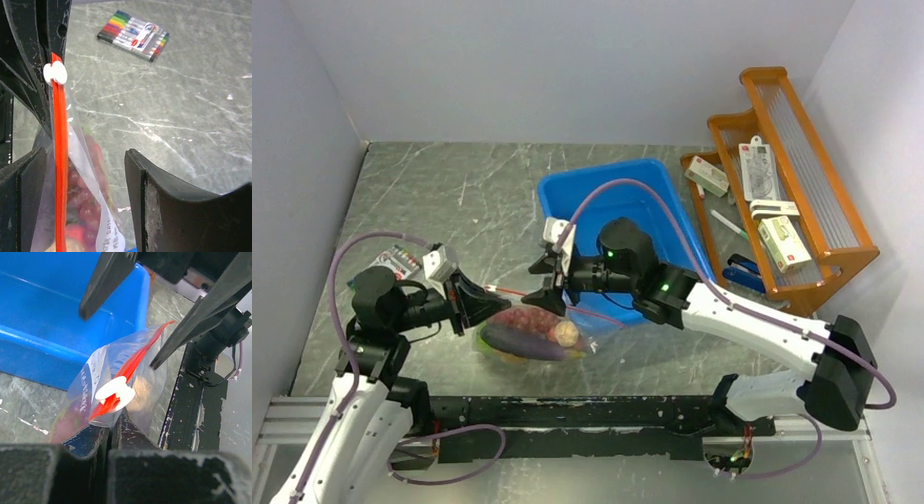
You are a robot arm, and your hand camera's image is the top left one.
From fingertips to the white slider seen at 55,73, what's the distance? 5.7 centimetres.
